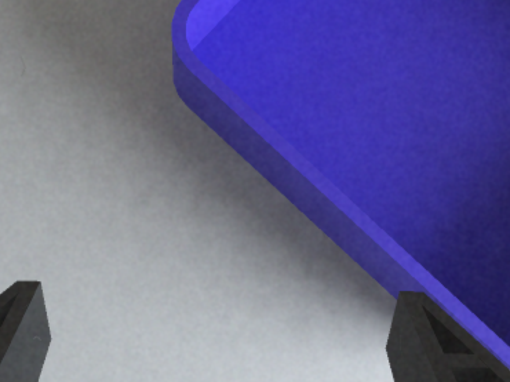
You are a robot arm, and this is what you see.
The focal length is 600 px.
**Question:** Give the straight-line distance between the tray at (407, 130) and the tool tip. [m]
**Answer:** 0.126 m.

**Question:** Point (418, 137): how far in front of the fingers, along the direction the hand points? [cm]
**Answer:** 10.7 cm.

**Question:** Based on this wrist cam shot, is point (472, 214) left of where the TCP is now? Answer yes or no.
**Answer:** No.

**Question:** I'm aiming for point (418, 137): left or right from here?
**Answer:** Right.

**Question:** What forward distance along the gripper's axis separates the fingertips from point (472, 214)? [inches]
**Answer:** 3.6 in.

